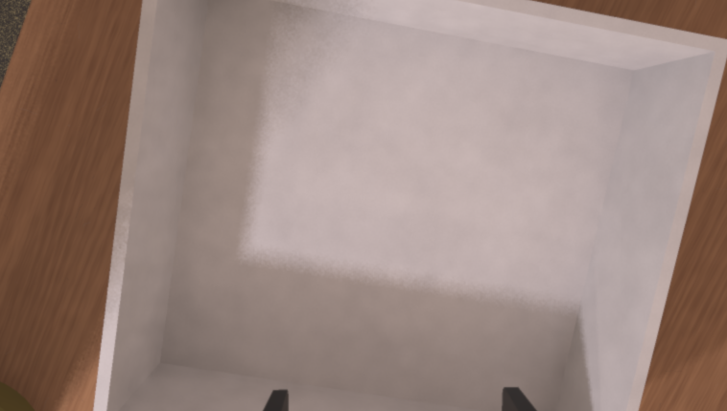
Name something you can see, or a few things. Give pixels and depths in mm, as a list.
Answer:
- bin (394, 204): 316 mm

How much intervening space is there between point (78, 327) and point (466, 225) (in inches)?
9.77

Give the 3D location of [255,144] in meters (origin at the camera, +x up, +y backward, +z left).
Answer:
(0.037, -0.310, 0.064)

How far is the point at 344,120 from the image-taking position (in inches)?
12.14

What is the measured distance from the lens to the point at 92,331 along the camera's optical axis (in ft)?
1.073

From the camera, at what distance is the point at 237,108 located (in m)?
0.307

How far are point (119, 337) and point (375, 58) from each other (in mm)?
202

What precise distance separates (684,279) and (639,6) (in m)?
0.173

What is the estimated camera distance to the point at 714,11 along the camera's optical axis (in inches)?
12.01

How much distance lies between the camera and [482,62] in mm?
305

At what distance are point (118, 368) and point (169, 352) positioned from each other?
0.066m

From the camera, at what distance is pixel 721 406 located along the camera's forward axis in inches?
13.36

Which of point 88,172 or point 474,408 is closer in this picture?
point 88,172

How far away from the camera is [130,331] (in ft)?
0.883

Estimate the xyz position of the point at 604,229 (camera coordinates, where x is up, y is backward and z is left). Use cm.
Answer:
(-1.4, -31.0, -14.6)

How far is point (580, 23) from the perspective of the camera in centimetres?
23.3
